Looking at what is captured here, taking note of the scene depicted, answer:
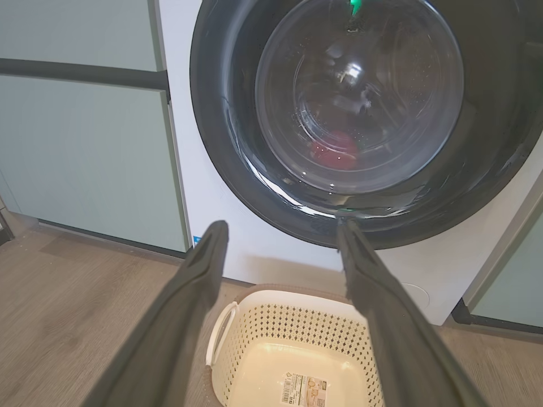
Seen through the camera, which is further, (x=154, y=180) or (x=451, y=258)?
(x=154, y=180)

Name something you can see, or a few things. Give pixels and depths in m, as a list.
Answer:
- washing machine door (496, 142): 0.336 m
- clothes (335, 152): 0.464 m
- teal cabinets (72, 142): 0.611 m

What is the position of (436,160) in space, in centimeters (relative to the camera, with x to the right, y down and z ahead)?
(24.1, -6.3, 38.5)

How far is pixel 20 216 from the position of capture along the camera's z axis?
2.945 ft

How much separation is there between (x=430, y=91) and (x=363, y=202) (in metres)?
0.192

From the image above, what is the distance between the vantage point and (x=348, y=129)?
43.9cm

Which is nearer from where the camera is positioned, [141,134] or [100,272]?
[141,134]

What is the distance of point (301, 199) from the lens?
48.8cm

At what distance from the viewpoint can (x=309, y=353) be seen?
0.572 meters

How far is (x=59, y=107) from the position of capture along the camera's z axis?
0.568 metres

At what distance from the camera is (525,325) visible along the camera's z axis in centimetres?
55.5

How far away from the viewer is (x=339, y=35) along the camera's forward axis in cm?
37.1

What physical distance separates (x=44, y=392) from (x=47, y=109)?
1.816 ft

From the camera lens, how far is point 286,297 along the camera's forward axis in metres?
0.541

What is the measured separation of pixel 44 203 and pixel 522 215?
1084 mm

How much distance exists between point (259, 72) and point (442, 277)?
50.4cm

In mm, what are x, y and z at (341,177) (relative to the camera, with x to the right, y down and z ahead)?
(123, -46, 476)

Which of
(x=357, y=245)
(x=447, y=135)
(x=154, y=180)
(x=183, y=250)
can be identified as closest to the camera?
(x=357, y=245)
